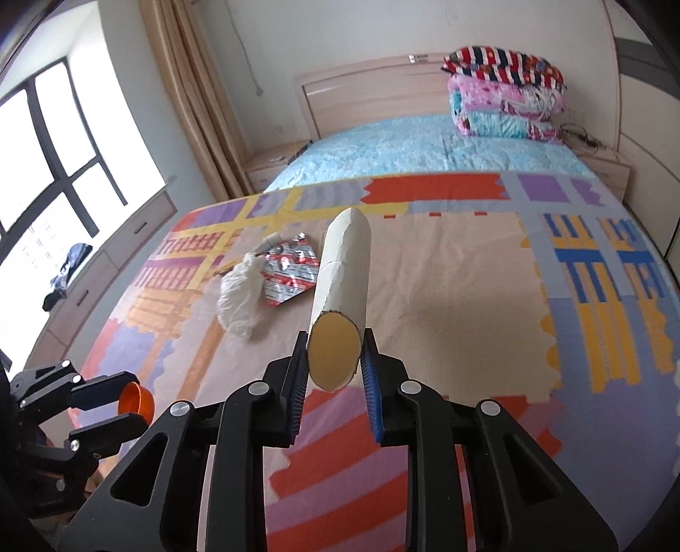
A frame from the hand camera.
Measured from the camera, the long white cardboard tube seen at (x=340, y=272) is 0.112 m away.
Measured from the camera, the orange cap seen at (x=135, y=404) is 0.107 m away.
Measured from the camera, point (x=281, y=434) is 0.063 m away.
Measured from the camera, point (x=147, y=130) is 1.106 m away.
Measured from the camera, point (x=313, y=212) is 0.334 m away.
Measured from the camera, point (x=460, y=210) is 0.256 m away.
